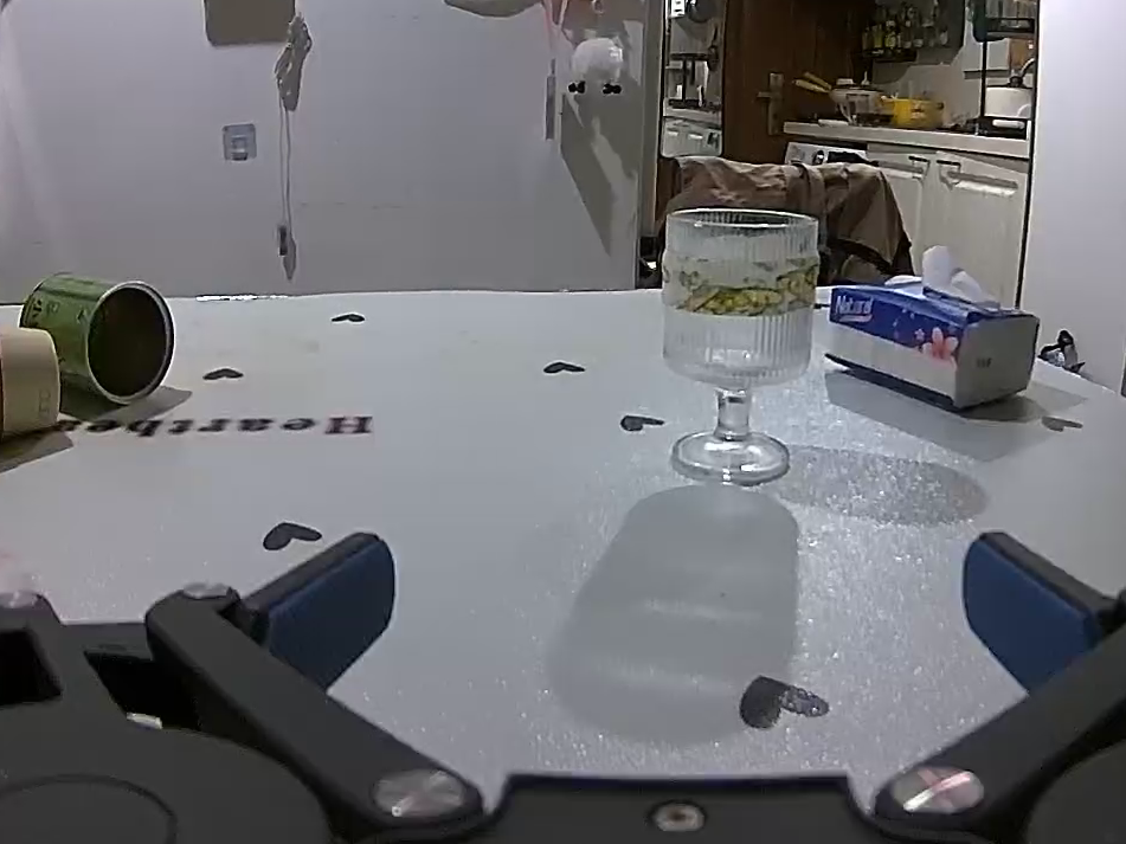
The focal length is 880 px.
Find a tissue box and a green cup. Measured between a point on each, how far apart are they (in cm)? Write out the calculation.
Tissue box: pixel (952, 352), depth ≈ 51.2 cm
Green cup: pixel (110, 330), depth ≈ 46.2 cm
Gap across the image ≈ 51.7 cm
Depth gap = 51.2 - 46.2 = 5.0 cm
Straight-line distance = √(gap across the image² + depth gap²) = √(51.7² + 5.0²) = 51.9 cm
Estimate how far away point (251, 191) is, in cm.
126.8
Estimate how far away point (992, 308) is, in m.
0.531
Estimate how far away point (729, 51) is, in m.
3.592
